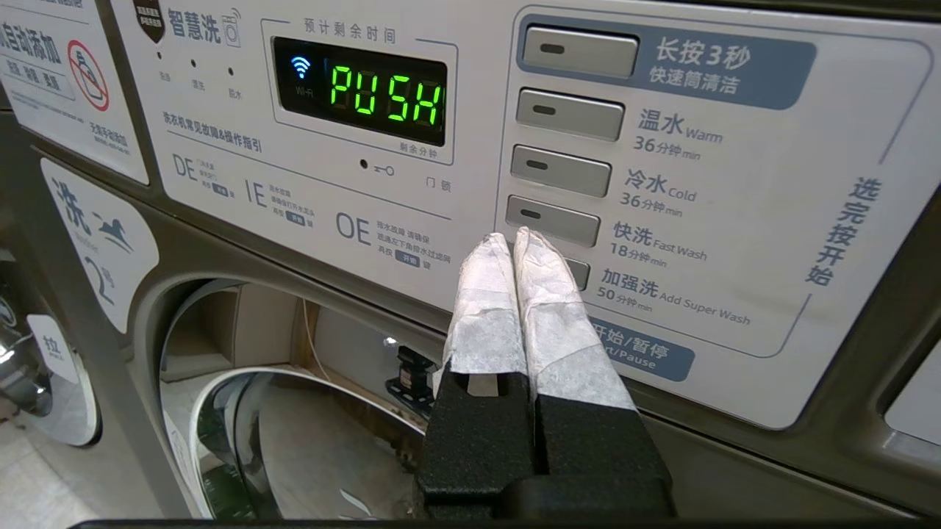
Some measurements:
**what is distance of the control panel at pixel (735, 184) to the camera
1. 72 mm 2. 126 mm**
2

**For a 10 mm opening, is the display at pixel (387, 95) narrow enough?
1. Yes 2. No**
2

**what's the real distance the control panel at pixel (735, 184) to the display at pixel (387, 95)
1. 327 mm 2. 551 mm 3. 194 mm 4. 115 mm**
4

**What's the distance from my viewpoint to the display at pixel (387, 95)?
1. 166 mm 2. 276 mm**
1

